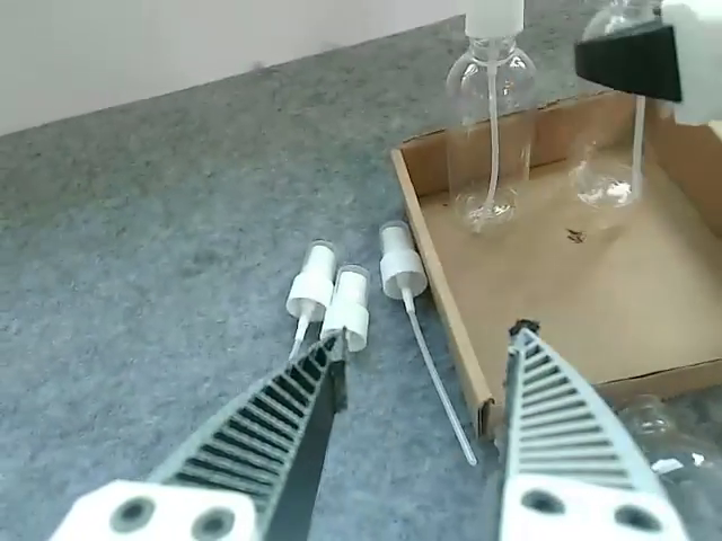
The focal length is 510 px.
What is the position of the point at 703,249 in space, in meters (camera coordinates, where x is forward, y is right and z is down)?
(0.253, 0.170, -0.010)

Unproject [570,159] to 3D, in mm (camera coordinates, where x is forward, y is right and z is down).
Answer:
(304, 125, -65)

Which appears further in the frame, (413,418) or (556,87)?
(556,87)

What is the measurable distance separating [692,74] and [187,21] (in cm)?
36.3

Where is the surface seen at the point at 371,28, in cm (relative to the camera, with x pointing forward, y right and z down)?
(42.2, 0.9, -19.9)

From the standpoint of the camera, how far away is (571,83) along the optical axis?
0.348 meters

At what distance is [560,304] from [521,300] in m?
0.018

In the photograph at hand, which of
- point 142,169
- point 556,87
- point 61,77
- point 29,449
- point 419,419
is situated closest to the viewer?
point 419,419

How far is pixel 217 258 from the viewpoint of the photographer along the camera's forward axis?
31.0cm

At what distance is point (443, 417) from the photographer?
228 mm

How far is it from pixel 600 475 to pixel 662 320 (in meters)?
0.185

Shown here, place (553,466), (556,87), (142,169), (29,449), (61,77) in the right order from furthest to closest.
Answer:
1. (61,77)
2. (142,169)
3. (556,87)
4. (29,449)
5. (553,466)

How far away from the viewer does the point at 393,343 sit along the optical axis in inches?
10.01

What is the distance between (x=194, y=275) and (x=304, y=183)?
9.2 cm

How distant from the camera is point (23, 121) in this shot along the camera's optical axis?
0.436m

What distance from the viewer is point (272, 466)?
90 mm

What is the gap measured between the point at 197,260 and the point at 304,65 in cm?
20.3

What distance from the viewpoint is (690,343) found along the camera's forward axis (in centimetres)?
22.6

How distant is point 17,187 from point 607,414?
0.438 m

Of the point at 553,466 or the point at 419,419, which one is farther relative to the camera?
the point at 419,419

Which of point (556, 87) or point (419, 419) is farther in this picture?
point (556, 87)

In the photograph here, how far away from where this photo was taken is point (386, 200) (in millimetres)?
315

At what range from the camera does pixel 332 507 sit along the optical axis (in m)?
0.214
